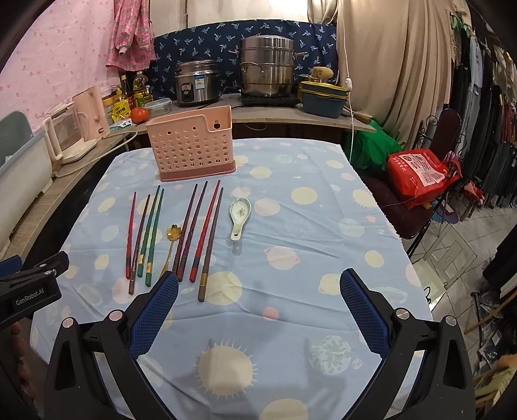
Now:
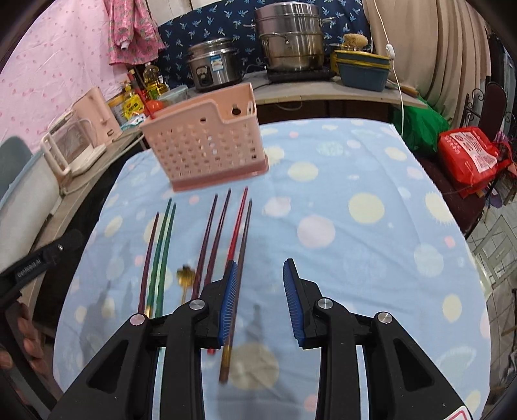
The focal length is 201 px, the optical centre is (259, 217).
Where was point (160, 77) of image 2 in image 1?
[147, 86]
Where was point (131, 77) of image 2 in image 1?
[122, 82]
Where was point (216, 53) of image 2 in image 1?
[200, 73]
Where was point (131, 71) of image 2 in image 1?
[123, 76]
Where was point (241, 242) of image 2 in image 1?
[215, 212]
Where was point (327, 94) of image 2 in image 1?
[288, 118]
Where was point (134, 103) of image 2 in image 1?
[122, 108]
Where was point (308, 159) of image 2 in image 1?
[265, 164]
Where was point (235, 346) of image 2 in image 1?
[210, 274]
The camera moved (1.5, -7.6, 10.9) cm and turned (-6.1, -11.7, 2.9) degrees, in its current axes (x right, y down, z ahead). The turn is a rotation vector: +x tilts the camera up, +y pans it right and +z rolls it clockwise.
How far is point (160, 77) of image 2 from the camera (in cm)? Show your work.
In image 1: (147, 86)
Lens distortion: too large to triangulate
Depth by eye ≈ 76.8 cm
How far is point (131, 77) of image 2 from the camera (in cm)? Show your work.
In image 1: (122, 82)
Lens distortion: too large to triangulate
Depth by eye ≈ 72.3 cm
